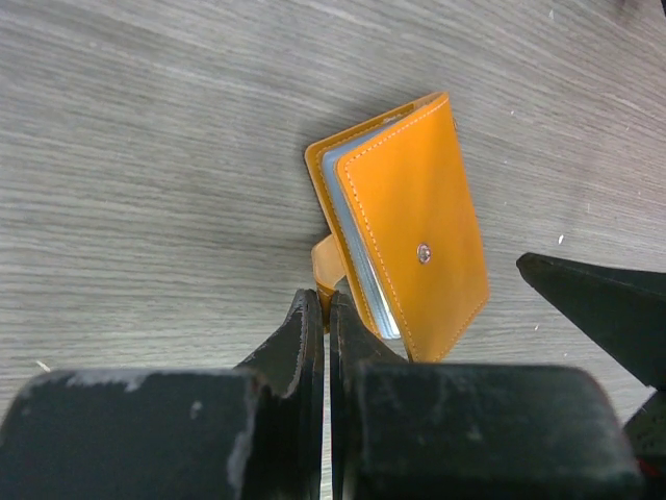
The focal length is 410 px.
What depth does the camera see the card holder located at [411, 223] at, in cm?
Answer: 16.4 centimeters
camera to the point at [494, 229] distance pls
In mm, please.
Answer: 233 millimeters
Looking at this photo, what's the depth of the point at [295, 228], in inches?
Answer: 7.0 inches
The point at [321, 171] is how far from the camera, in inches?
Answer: 6.2 inches
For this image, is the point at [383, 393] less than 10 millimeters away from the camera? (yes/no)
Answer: No
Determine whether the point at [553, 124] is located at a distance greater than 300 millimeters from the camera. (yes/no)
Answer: No
